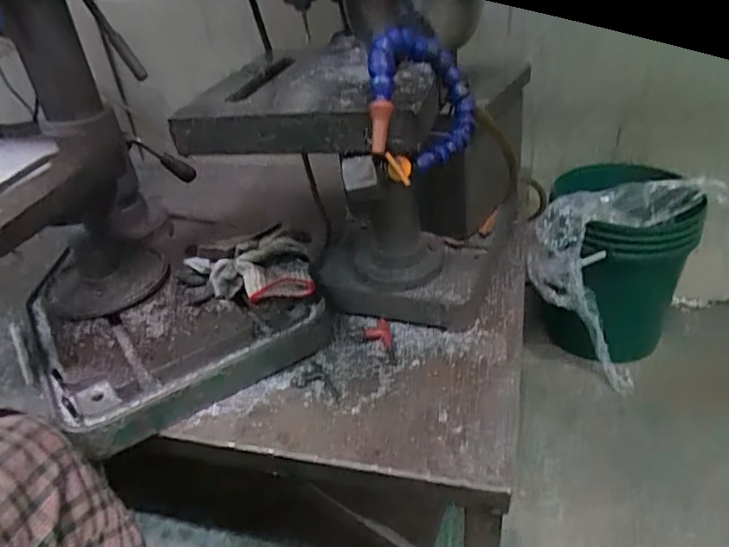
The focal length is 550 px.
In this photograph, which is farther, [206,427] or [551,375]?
[551,375]

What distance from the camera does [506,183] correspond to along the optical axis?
0.816m

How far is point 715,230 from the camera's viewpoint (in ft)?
4.618

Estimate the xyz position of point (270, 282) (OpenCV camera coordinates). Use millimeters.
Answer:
(-119, 11, 692)

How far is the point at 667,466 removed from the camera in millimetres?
1034

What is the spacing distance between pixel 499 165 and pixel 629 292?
0.592m

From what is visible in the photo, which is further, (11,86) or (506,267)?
(11,86)

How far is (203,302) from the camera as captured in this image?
0.707 metres

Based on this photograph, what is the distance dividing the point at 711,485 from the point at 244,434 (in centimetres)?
88.3

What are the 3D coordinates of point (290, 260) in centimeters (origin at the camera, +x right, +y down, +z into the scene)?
(-10.2, -1.9, 75.7)

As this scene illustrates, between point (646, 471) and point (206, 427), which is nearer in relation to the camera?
point (206, 427)

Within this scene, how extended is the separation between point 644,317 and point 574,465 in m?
0.418

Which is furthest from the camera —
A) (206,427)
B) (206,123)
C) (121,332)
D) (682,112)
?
(682,112)

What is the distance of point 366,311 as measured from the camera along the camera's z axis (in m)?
0.739

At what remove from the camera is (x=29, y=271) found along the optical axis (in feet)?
3.331

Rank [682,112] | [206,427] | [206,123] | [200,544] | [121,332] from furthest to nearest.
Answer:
[682,112], [200,544], [121,332], [206,427], [206,123]

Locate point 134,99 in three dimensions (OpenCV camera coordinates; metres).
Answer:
(-0.579, -0.437, 1.377)

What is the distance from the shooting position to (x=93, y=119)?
2.525 feet

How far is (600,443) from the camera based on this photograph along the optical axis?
108.2cm

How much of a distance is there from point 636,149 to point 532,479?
850 millimetres

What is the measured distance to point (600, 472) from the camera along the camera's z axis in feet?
3.384

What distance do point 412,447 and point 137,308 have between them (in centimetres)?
39.5

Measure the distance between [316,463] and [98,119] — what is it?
56.5 cm
